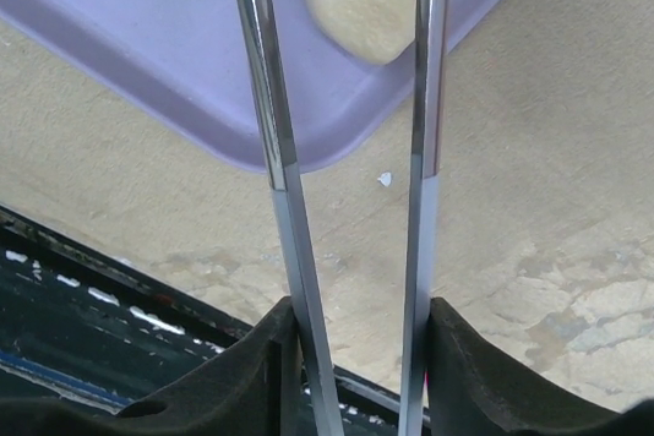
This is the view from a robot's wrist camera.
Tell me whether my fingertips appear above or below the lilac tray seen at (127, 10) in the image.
below

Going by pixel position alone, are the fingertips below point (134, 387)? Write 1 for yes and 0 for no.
0

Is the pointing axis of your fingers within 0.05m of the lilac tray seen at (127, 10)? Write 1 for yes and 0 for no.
0

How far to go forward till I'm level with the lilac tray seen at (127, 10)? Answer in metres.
0.068m

